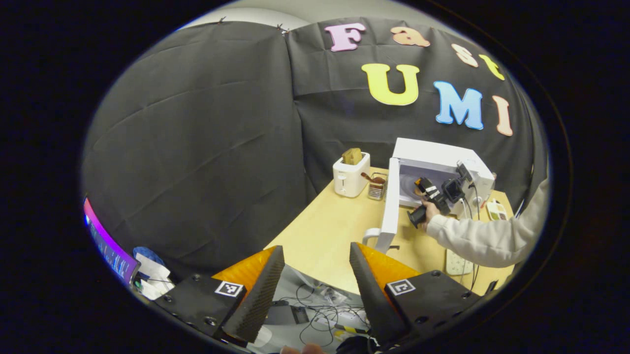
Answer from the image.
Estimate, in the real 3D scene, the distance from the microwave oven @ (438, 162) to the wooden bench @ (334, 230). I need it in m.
~0.509 metres
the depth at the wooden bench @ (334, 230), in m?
The depth is 0.594 metres.
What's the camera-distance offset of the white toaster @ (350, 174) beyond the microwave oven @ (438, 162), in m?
The white toaster @ (350, 174) sits 0.242 metres further back.
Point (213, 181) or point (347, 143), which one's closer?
Pretty sure it's point (213, 181).
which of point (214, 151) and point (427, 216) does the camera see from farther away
The more distant is point (214, 151).
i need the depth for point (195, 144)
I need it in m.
0.545 metres, roughly.
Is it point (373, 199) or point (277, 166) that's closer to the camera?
The nearer one is point (373, 199).
